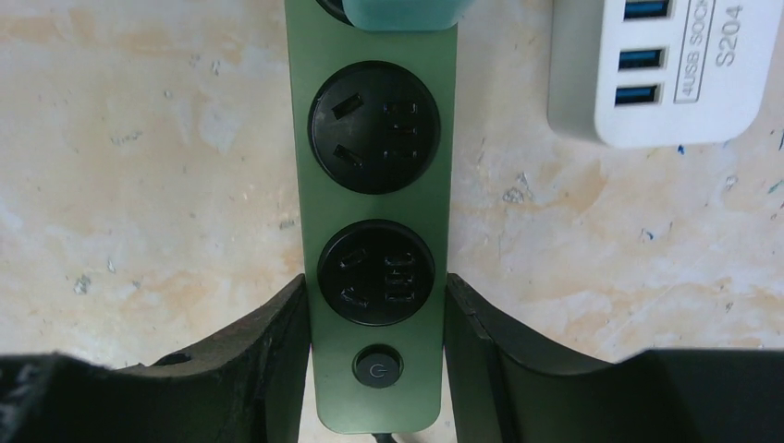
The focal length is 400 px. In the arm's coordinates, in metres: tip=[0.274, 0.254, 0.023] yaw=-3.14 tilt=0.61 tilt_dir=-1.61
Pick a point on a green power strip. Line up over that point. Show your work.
Green power strip: pixel (361, 408)
Where the gripper would land: (381, 279)
Offset right in the image ≈ -0.007 m
Offset up in the image ≈ -0.042 m
Image right, in the arm's axes = (cos(yaw), sin(yaw)) = (cos(-3.14), sin(-3.14)) = (-1.000, -0.002)
Image up, in the arm's axes = (-sin(yaw), cos(yaw)) = (0.002, -1.000)
Move = offset right × image right + offset up × image up = -0.007 × (-1.000, -0.002) + (-0.042) × (0.002, -1.000) = (0.007, 0.042) m
New position = tip + move = (0.274, 0.254) + (0.007, 0.042) = (0.281, 0.296) m
Length of the move = √(0.007² + 0.042²) = 0.043 m
Lined up before the move (within 0.02 m)? 0.043 ≥ 0.02, so no
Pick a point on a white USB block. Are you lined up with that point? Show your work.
White USB block: pixel (660, 64)
Where the gripper would land: (381, 279)
Offset right in the image ≈ 0.077 m
Offset up in the image ≈ 0.073 m
Image right, in the arm's axes = (cos(yaw), sin(yaw)) = (cos(-3.14), sin(-3.14)) = (-1.000, -0.002)
Image up, in the arm's axes = (-sin(yaw), cos(yaw)) = (0.002, -1.000)
Move = offset right × image right + offset up × image up = 0.077 × (-1.000, -0.002) + 0.073 × (0.002, -1.000) = (-0.077, -0.073) m
New position = tip + move = (0.274, 0.254) + (-0.077, -0.073) = (0.197, 0.181) m
Length of the move = √((-0.077)² + (-0.073)²) = 0.106 m
Lined up (within 0.02 m)? 0.106 ≥ 0.02, so no
